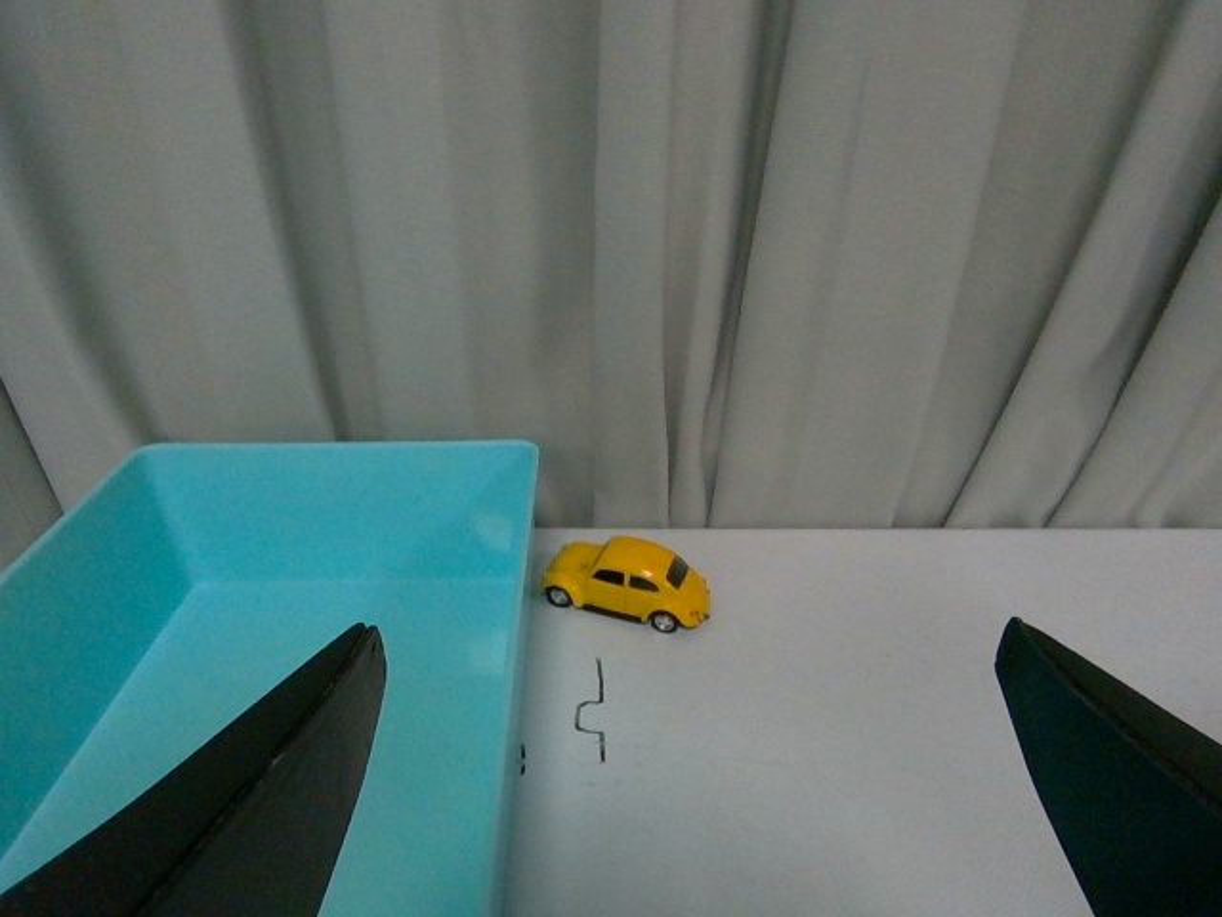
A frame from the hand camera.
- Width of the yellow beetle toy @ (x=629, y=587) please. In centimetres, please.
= 4.8
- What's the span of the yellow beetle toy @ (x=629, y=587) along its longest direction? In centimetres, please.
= 10.1
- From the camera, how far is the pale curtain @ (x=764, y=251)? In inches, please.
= 17.0
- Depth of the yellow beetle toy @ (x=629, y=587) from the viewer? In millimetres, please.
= 461
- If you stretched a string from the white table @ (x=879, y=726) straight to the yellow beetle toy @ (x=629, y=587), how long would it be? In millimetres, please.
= 159
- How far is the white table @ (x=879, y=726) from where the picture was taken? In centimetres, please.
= 41.3
